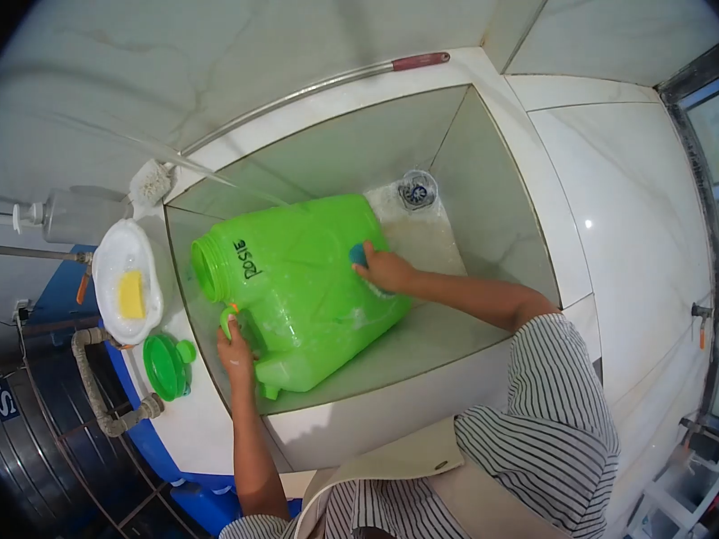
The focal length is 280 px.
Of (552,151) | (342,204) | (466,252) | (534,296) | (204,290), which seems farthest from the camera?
(466,252)

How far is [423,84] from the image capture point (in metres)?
0.355

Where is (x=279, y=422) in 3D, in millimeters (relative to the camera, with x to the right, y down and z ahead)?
(-133, 248, 388)

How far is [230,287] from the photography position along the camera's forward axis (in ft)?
1.368

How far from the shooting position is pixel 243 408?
348 millimetres

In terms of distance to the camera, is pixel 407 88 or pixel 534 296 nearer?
pixel 534 296

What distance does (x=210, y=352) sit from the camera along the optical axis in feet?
1.374

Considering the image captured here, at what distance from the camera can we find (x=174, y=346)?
38.1 centimetres

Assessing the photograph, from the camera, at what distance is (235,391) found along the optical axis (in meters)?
0.361

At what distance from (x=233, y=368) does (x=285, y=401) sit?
107 mm

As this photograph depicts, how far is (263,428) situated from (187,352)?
6.98 inches

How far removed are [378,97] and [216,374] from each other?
52.5 cm

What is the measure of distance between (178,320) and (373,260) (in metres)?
0.369

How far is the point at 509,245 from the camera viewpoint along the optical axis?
1.553ft

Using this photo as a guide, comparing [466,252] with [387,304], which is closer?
[387,304]

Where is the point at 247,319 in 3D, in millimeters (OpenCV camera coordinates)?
(-231, 103, 532)

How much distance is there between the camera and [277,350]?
451mm

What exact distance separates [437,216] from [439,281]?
16.54 inches

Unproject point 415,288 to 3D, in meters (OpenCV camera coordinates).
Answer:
(0.090, 0.031, 0.440)

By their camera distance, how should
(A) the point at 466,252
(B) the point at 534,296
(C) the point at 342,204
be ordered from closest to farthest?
(B) the point at 534,296
(C) the point at 342,204
(A) the point at 466,252

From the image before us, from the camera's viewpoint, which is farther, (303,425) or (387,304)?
(387,304)

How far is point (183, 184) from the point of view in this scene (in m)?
0.402

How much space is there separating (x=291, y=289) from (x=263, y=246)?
8.3 cm
